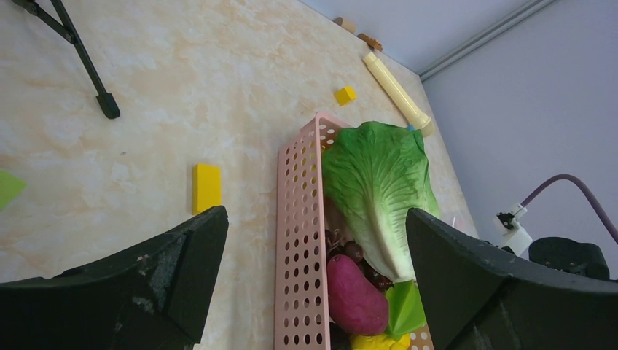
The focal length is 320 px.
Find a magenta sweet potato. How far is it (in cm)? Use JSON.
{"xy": [357, 302], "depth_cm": 27.9}
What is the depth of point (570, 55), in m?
0.742
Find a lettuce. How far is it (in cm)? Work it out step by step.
Pixel: (374, 160)
Endpoints: (365, 122), (398, 281)
Apparent size = sqrt((398 - 365)^2 + (281 - 122)^2) = 162 px
Actual size: about 17.3 cm
Depth = focal length * actual size / apparent size = 320 * 17.3 / 162 = 34.2 cm
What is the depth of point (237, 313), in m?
0.295
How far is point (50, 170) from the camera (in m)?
0.236
